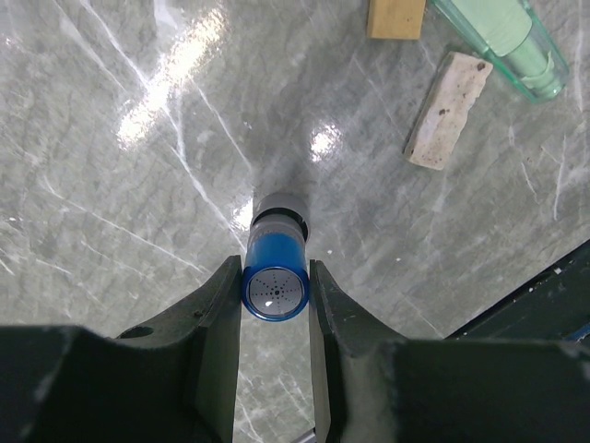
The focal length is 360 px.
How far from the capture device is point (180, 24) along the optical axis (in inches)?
6.37

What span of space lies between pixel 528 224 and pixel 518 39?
0.112 m

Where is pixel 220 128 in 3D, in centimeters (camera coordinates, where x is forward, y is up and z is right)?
(18.4, 4.9, -3.7)

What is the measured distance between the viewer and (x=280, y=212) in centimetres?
18.6

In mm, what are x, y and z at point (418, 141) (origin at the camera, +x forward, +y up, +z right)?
(182, 42, 63)

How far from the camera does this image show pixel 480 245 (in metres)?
0.226

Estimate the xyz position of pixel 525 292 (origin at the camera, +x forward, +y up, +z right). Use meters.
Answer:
(0.245, -0.047, 0.159)

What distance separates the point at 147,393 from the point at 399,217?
18.4 centimetres

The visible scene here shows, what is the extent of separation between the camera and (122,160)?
0.621 feet

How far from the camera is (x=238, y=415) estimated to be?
0.292m

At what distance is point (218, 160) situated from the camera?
192 mm

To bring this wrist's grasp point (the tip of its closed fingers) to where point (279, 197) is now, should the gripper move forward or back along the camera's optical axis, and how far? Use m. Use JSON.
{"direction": "forward", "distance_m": 0.045}

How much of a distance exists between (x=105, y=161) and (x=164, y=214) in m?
0.041

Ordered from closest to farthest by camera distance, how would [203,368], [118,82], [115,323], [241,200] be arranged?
[203,368] → [118,82] → [241,200] → [115,323]

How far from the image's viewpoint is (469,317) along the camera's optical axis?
254 millimetres

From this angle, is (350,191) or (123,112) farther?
(350,191)

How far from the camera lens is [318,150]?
192 millimetres

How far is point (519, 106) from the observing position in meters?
0.187

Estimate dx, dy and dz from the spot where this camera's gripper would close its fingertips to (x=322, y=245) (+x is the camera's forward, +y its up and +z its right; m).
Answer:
(0.071, 0.004, 0.023)

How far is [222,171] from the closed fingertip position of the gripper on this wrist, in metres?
0.072

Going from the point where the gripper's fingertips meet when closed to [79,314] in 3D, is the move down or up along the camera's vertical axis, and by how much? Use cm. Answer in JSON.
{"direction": "down", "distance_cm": 4.2}

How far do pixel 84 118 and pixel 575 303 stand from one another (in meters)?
0.328

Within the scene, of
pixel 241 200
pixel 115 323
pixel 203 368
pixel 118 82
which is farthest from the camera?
pixel 115 323

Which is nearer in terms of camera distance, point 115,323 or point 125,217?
point 125,217

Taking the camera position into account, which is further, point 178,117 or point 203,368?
point 178,117

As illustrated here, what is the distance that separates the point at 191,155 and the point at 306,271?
0.094 metres

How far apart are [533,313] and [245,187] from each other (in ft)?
0.718
